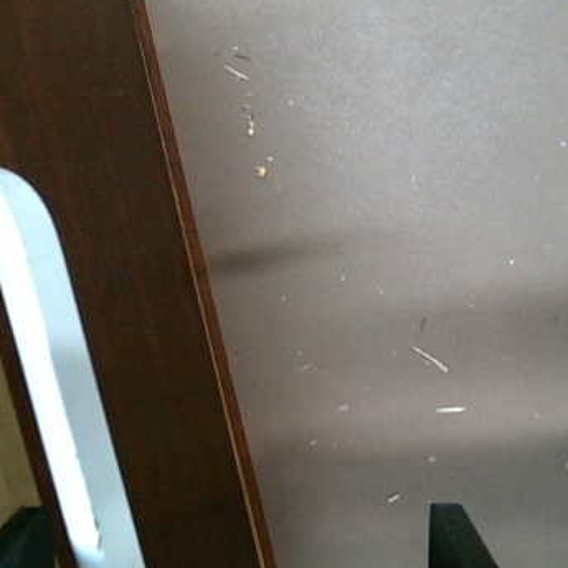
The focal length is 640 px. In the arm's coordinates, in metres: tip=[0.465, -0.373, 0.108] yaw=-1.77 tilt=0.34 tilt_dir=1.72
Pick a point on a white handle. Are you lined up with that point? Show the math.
White handle: pixel (15, 222)
Where the gripper would land: (346, 379)
Error right in the picture: about -0.032 m
Error up in the picture: about 0.082 m
Picture right, in the arm's axes = (cos(yaw), sin(yaw)) = (cos(-1.77), sin(-1.77)) = (-0.198, -0.980)
Picture up, in the arm's axes = (-sin(yaw), cos(yaw)) = (0.980, -0.198)
Move = error right * picture right + error up * picture up = -0.032 * (-0.198, -0.980) + 0.082 * (0.980, -0.198) = (0.087, 0.015) m
New position = tip + move = (0.465, -0.373) + (0.087, 0.015) = (0.552, -0.358) m
Length of the move = sqrt(0.087^2 + 0.015^2) = 0.088 m
Lined up (within 0.02 m)? 0.088 >= 0.02, so no
